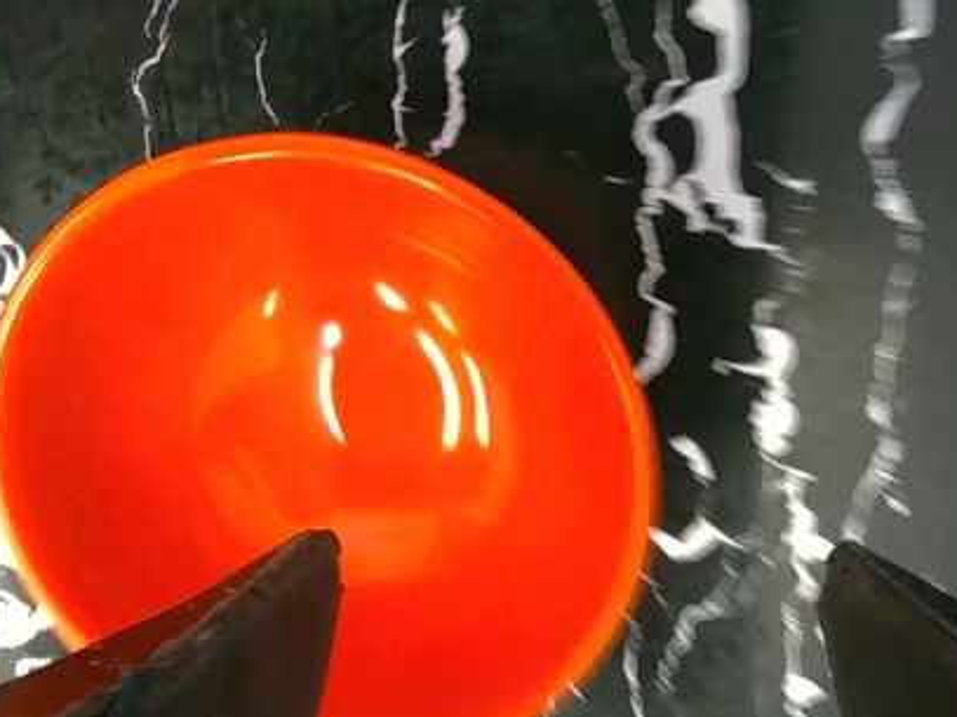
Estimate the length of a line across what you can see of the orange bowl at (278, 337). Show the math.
Actual span ~ 11.0 cm
Edge pixels: (16, 284), (631, 600)
Apparent span = sqrt((631 - 16)**2 + (600 - 284)**2) = 691 px
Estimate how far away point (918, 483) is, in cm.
21.1
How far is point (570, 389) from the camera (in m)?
0.161
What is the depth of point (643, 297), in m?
0.199
